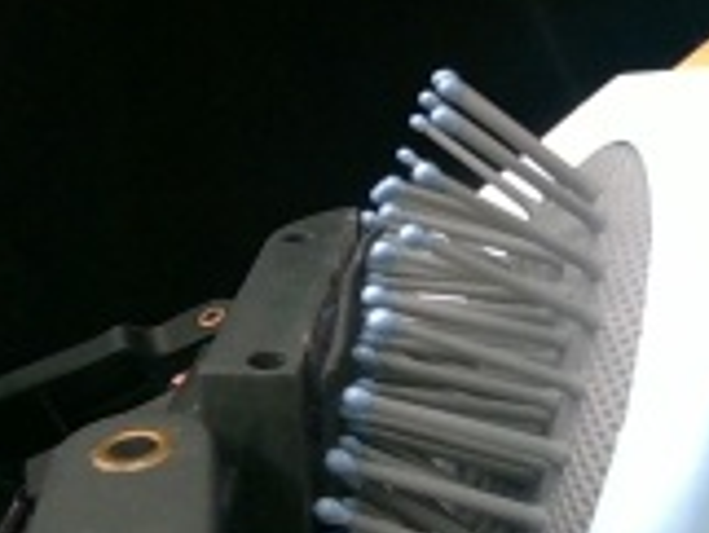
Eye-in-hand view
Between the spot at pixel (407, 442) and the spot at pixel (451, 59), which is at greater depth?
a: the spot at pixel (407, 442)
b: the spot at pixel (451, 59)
b

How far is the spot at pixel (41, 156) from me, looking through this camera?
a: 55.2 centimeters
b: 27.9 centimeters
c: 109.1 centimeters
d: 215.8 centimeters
c

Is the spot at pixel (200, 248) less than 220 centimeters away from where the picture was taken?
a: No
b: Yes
b

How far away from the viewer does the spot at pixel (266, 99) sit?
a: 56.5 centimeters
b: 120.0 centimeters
b

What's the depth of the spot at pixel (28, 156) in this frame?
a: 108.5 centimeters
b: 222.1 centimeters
a

